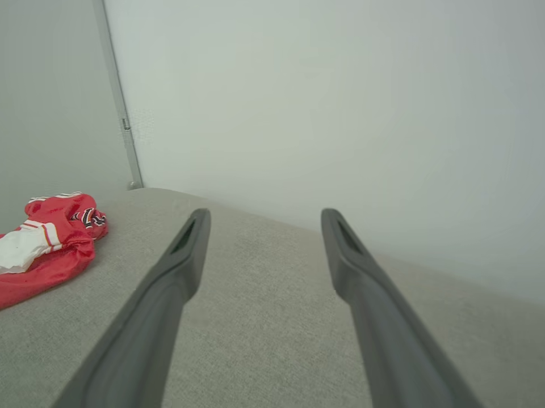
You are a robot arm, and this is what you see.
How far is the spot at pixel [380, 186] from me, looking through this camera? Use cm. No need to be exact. 57 cm
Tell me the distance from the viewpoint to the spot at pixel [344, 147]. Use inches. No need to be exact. 23 in
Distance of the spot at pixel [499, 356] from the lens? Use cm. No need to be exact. 28 cm
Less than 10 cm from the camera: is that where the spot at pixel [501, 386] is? no
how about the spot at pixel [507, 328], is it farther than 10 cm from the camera yes
